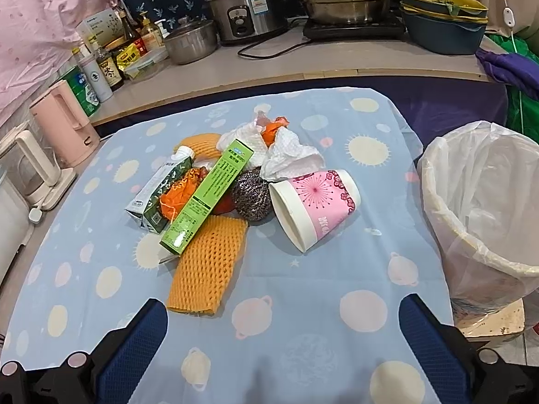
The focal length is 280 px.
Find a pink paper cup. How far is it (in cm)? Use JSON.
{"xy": [317, 203], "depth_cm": 29.3}
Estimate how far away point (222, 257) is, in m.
0.293
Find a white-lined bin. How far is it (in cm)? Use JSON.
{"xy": [501, 210], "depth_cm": 39.6}
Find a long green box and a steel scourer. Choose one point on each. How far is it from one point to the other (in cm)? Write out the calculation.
Long green box: pixel (208, 196), depth: about 31.1 cm
Steel scourer: pixel (251, 200), depth: about 32.4 cm
Difference across the image: about 4.7 cm
Depth difference = 32.4 - 31.1 = 1.3 cm
Total distance = sqrt(difference across the image^2 + depth difference^2) = sqrt(4.7^2 + 1.3^2) = 4.9 cm
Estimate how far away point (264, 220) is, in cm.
34.8
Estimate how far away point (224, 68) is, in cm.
67.8
